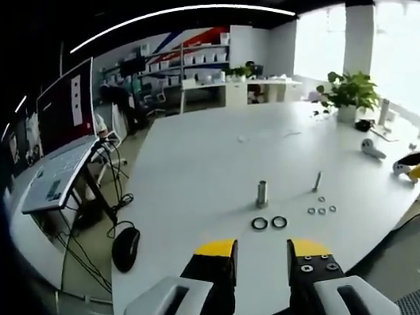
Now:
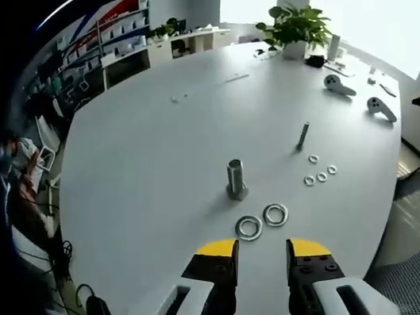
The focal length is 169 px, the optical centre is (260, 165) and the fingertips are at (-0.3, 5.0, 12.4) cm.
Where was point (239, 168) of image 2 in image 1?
[264, 186]
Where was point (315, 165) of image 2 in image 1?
[321, 202]
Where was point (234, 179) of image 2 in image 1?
[261, 193]
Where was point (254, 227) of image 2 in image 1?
[263, 223]
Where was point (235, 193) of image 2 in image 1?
[259, 203]
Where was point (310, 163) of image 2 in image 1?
[318, 201]
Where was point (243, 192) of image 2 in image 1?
[264, 204]
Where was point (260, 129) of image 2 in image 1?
[292, 172]
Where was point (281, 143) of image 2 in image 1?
[304, 184]
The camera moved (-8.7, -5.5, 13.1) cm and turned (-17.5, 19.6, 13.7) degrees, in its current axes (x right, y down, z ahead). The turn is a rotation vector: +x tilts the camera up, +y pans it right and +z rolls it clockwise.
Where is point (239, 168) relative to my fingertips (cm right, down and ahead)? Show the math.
Match in image 1: (264, 186)
Lens distortion: small
Corrected for the turn = (264, 186) rotated by (17.5, -19.6, -13.7) degrees = (203, 139)
Shift in x = 203 - 239 = -36 px
Pixels from centre = 203 - 260 = -57 px
Depth = (focal length * move right - pixels from centre * move ahead) / shift = (169 * (-8.7) - (-57) * 13.1) / (-36) = (-1470.3 - (-746.7)) / (-36) = -723.6 / (-36) = 20.1 cm
Right of the camera = (x - centre x) * depth / focal length = (239 - 260) * 20.1 / 169 = -2.5 cm
Down from the camera = (y - centre y) * depth / focal length = (168 - 165) * 20.1 / 169 = 0.4 cm
From the fingertips = (right, down, depth) - fingertips = (-2.5, 0.4, 20.1) - (-0.3, 5.0, 12.4) = (-2.2, -4.6, 7.7) cm
If I closed now, would that point be between the fingertips? no
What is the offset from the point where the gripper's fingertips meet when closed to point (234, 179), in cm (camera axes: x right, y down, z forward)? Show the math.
Match in image 1: (261, 193)
Lens distortion: small
Corrected for the turn = (261, 193) rotated by (17.5, -19.6, -13.7) degrees = (202, 147)
Shift in x = 202 - 234 = -32 px
Pixels from centre = 202 - 260 = -58 px
Depth = (focal length * move right - pixels from centre * move ahead) / shift = (169 * (-8.7) - (-58) * 13.1) / (-32) = (-1470.3 - (-759.8)) / (-32) = -710.5 / (-32) = 22.2 cm
Right of the camera = (x - centre x) * depth / focal length = (234 - 260) * 22.2 / 169 = -3.4 cm
Down from the camera = (y - centre y) * depth / focal length = (179 - 165) * 22.2 / 169 = 1.8 cm
From the fingertips = (right, down, depth) - fingertips = (-3.4, 1.8, 22.2) - (-0.3, 5.0, 12.4) = (-3.1, -3.2, 9.8) cm
If I closed now, would that point be between the fingertips? no
